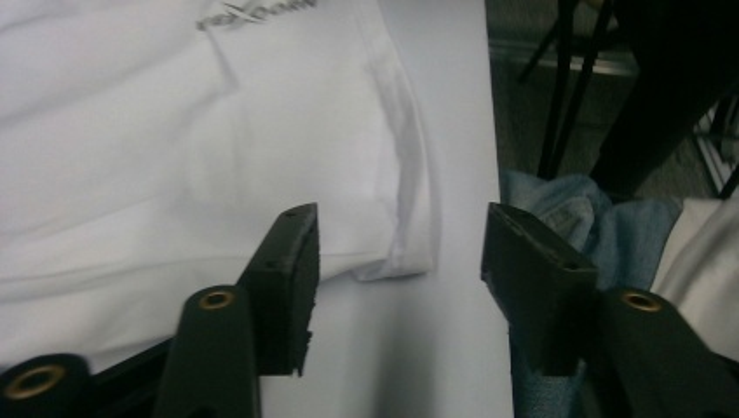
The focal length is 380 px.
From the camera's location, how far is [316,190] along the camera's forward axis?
6.09 inches

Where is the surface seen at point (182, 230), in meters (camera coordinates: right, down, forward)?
(-0.070, 0.008, 0.142)

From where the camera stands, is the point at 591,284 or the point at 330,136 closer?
the point at 591,284

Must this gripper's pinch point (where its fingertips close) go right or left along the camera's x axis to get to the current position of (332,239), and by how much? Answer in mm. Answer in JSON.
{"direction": "left", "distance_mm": 24}

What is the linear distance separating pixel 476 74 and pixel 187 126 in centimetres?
14.4

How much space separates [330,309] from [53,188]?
124 millimetres

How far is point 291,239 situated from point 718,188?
1.22m

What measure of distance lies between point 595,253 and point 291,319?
208 mm

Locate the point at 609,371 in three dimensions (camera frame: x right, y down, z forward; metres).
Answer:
(0.039, 0.026, 0.061)

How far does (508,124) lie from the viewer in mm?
1019

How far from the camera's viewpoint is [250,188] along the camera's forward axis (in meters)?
0.15

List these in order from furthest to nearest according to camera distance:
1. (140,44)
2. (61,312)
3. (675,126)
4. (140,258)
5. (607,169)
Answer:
1. (607,169)
2. (675,126)
3. (140,44)
4. (140,258)
5. (61,312)

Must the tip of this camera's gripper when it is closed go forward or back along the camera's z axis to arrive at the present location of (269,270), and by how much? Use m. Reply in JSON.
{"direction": "back", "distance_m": 0.043}

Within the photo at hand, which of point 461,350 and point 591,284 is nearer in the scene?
point 591,284

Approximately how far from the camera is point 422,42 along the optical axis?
205mm

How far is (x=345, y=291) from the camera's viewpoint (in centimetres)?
14.0

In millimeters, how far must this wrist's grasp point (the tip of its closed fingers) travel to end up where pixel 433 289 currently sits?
40

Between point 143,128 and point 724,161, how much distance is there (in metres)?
1.29

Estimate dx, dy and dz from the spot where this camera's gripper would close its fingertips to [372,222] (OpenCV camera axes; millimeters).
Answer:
(-9, -3, 34)

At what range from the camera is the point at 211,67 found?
18.8 cm

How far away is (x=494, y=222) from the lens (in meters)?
0.09

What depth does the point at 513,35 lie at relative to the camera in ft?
3.88

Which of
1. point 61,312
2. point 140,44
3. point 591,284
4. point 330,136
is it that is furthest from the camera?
point 140,44

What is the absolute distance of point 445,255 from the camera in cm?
14.9

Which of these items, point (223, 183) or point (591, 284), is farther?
point (223, 183)

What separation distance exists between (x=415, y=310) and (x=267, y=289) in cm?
7.9

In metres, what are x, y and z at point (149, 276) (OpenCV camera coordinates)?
(-0.073, 0.022, 0.125)
